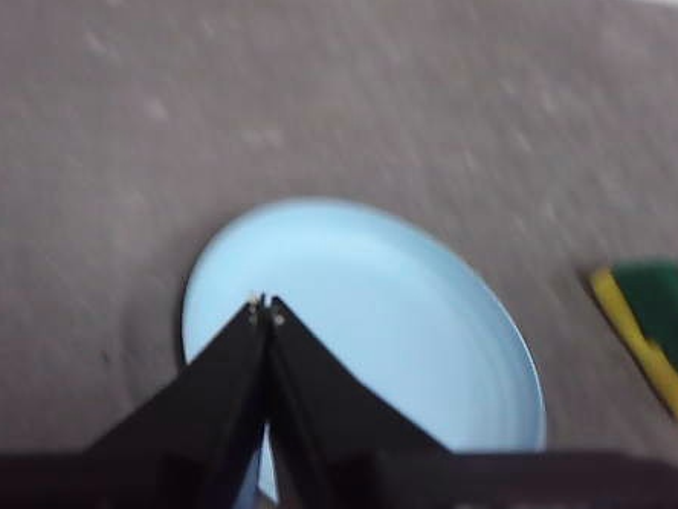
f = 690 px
What forward distance along the gripper's pointing direction separates the fingertips from the plate located at (397, 307)? No need to be exact. Reply in plain English.
Answer:
Around 0.25 metres to go.
Does the sponge located at (648, 300) sit on the left-hand side of the gripper in this picture?
Answer:
nope
Tell me the sideways distance I'd have to cover to line up with the plate located at (397, 307). No need to be exact. Reply in plain English.
Answer:
Looks like 0.08 metres right.
